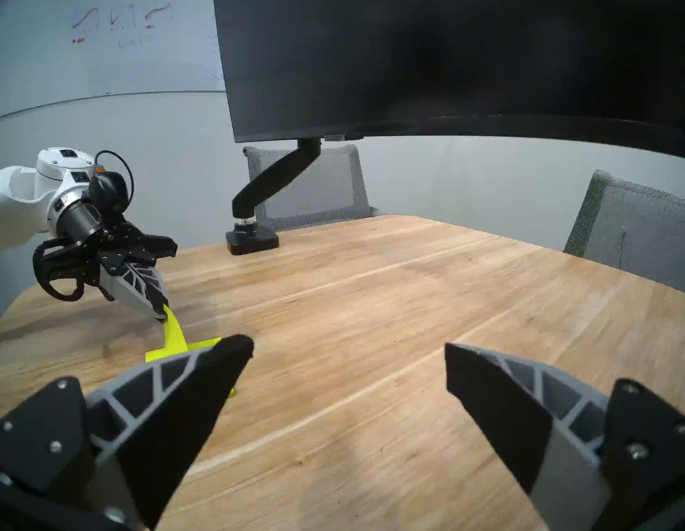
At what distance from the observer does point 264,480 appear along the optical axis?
0.187m

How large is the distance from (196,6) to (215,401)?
2.062 metres

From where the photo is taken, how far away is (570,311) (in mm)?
380

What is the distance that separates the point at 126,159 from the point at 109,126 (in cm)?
19.1

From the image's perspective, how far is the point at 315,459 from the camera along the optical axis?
0.663ft

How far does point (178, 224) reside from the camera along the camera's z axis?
1.684 metres

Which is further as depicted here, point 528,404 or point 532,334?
point 532,334

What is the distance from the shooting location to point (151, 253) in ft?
1.078

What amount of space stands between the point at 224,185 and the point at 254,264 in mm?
1423

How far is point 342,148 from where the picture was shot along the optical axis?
1.145 metres

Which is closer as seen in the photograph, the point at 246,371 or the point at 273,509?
the point at 273,509

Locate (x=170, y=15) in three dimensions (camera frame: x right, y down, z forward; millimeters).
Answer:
(-913, -1316, 1304)

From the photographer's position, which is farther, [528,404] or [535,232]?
[535,232]

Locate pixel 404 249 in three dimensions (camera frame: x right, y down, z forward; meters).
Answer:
(0.127, -0.033, 0.607)

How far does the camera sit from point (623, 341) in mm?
309

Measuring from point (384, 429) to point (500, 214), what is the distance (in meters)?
2.426

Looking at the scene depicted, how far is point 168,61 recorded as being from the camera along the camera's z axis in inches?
54.84

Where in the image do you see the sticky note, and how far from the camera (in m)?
(174, 332), 0.253 m
